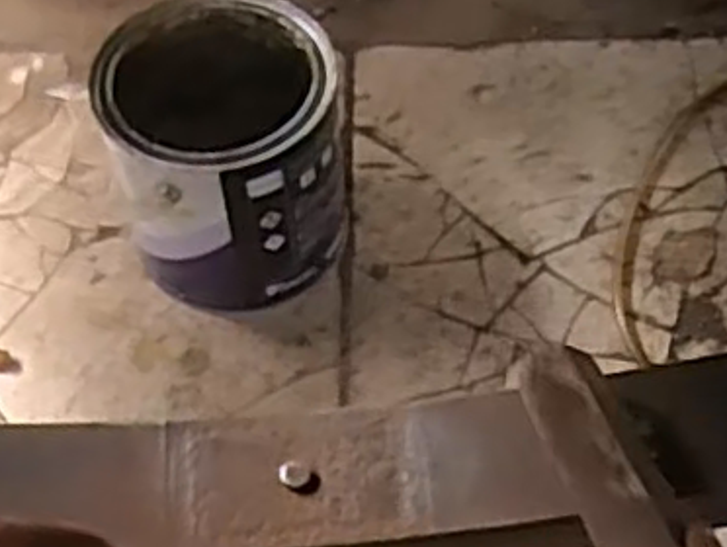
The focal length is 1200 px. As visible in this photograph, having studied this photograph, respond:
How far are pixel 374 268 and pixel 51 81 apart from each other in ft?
0.970

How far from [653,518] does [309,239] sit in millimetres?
390

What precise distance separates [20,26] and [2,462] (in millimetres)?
560

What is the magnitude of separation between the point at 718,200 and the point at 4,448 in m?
0.543

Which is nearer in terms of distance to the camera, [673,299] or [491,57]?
[673,299]

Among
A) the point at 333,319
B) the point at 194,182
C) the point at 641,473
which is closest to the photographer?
the point at 641,473

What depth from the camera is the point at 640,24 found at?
915 millimetres

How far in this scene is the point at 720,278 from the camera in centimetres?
80.7

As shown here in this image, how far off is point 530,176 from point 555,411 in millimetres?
412

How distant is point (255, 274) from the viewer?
2.535 feet

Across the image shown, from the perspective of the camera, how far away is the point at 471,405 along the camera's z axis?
49.4 cm

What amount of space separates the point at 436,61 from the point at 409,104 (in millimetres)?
45

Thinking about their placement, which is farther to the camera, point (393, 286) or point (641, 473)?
point (393, 286)

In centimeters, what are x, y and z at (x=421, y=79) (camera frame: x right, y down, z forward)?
(4.3, -14.3, 89.9)

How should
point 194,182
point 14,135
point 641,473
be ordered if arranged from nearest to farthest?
point 641,473, point 194,182, point 14,135

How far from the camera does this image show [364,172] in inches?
33.72

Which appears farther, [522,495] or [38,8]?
[38,8]

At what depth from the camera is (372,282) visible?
2.682ft

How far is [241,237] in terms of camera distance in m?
0.740

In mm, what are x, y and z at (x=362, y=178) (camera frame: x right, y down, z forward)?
(0, -66, 852)

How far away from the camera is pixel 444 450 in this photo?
487 mm

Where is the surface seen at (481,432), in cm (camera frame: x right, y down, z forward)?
(4.9, 6.5, 48.9)

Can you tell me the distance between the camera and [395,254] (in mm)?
825
